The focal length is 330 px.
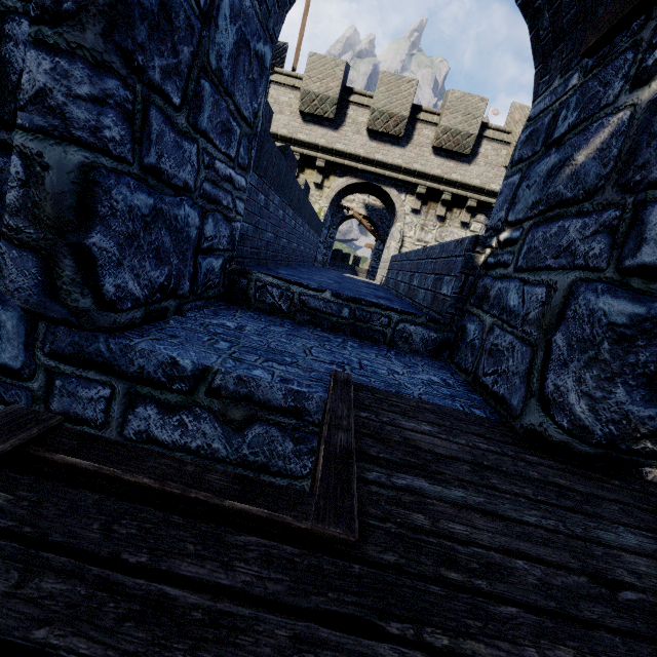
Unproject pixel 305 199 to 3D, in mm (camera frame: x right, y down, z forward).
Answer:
(-552, -3078, 7848)

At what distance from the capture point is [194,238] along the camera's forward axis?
9.42 feet

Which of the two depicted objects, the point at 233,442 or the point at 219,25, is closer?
the point at 233,442

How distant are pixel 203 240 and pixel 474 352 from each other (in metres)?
2.81

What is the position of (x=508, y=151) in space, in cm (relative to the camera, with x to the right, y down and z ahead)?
(657, -646, 1198)

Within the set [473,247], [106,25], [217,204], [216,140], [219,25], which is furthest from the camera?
[473,247]

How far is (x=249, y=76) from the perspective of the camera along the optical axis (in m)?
3.11

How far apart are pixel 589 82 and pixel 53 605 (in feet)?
13.0

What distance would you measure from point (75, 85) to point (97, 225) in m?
0.64

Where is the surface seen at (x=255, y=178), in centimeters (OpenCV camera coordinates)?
(-91, -187, 408)

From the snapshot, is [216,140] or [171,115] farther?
[216,140]

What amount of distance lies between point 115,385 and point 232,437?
838mm

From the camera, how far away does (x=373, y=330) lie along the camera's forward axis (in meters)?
3.91

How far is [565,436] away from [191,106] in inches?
127

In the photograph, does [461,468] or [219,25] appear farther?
[219,25]

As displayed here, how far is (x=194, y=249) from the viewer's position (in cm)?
293

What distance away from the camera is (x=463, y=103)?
11375mm

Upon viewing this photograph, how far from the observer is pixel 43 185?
1671 millimetres

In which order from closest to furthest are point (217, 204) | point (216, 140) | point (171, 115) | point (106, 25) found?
point (106, 25)
point (171, 115)
point (216, 140)
point (217, 204)

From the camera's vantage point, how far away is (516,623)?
2.88 ft

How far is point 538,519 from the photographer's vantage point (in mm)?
1351

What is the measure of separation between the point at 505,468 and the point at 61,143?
2.79 meters

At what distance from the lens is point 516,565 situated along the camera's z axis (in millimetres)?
1081
